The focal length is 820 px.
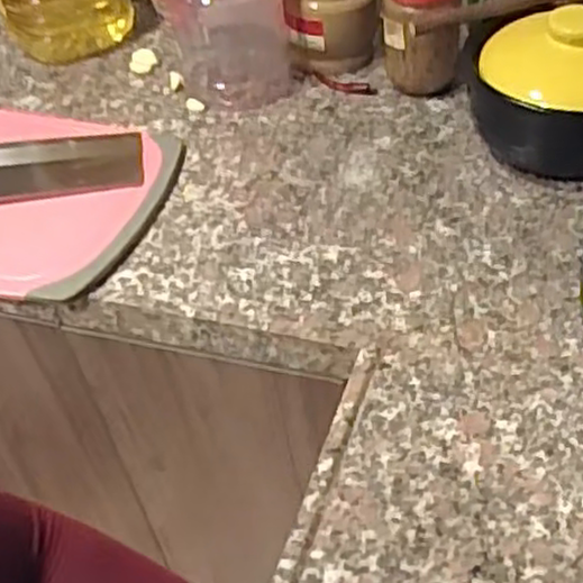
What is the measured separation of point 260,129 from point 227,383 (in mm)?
295

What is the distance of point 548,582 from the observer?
0.53 meters

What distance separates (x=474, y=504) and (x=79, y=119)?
2.127 ft

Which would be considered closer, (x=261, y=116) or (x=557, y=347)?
(x=557, y=347)

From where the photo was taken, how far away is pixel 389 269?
76.2cm

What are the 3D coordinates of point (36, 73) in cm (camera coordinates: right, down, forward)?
(-30.6, -26.5, 107.7)

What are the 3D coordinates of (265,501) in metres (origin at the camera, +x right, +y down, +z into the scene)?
(-0.030, 0.271, 1.054)

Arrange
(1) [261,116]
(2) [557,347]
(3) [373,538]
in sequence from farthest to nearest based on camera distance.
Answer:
(1) [261,116] → (2) [557,347] → (3) [373,538]

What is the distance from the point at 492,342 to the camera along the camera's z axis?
0.69 metres

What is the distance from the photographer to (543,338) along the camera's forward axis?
688mm

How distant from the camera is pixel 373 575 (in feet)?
1.80

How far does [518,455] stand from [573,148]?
1.176ft

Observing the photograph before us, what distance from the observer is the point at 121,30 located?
112.4cm

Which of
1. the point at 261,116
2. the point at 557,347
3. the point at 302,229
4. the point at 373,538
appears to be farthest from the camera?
the point at 261,116

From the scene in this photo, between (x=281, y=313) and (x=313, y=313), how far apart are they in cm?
2.9

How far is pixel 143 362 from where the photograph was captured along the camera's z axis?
35.11 inches

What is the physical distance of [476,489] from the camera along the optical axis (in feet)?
1.93

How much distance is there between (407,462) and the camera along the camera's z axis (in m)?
0.61

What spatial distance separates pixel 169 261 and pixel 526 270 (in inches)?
13.49

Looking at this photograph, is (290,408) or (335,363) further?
(290,408)

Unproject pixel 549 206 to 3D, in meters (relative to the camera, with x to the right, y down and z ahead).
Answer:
(0.268, -0.088, 0.823)

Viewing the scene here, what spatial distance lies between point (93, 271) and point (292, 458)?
1.005 feet
